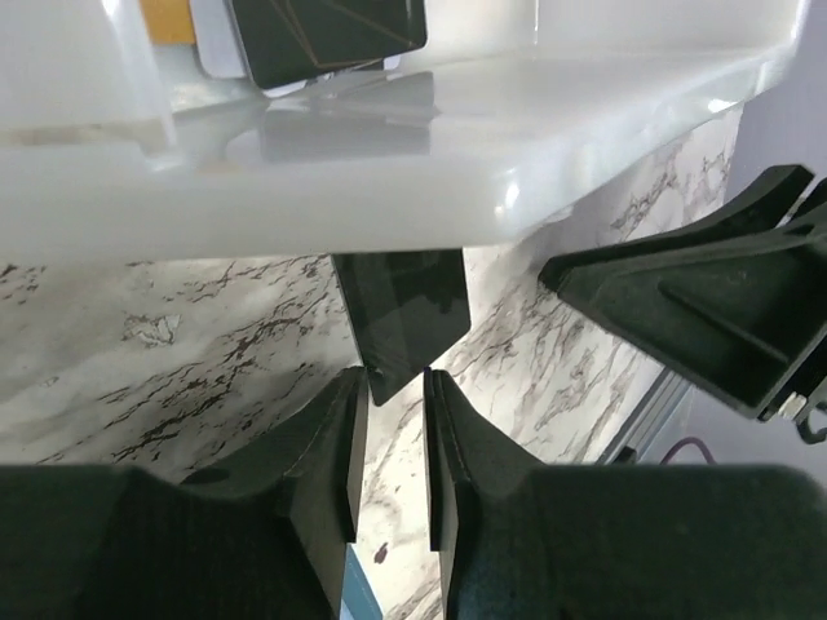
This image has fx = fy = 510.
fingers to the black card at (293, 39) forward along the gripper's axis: 0.034 meters
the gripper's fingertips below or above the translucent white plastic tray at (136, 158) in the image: below
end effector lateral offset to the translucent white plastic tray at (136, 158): left: 0.025 meters
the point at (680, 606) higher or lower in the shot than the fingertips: lower
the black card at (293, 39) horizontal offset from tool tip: left: 0.020 meters
